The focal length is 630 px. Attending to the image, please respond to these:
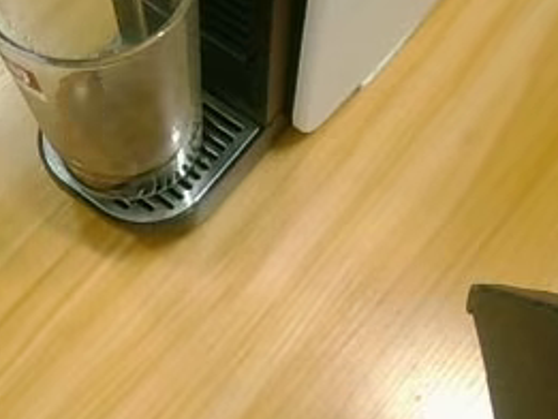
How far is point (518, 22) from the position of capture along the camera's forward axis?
0.372 m

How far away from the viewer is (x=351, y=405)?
0.865ft

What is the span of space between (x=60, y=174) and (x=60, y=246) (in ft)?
0.112

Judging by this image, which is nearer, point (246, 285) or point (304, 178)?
point (246, 285)

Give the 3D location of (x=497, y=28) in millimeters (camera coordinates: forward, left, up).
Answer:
(369, -110, 88)

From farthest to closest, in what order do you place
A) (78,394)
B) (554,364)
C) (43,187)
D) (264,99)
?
(43,187), (264,99), (78,394), (554,364)

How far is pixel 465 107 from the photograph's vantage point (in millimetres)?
343

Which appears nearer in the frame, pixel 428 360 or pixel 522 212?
pixel 428 360

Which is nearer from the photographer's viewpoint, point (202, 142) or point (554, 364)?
point (554, 364)

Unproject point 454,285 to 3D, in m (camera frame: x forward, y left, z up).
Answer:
(0.295, -0.079, -0.034)

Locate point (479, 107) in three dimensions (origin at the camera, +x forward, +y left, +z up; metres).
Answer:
(0.344, -0.098, 0.047)

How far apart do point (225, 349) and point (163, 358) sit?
2.8cm

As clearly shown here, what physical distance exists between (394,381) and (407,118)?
0.134 m

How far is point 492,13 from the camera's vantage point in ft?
1.226

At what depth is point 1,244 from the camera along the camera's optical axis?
0.950 feet

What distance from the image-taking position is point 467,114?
13.45 inches

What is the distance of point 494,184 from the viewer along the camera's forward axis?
1.058 ft

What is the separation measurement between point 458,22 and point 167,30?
0.661 feet

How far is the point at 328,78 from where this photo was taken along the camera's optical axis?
30.0 cm

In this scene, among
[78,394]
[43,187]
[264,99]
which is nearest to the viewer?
[78,394]

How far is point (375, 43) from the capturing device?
0.326m

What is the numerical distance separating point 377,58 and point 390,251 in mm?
99

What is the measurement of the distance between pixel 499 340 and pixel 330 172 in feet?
0.701
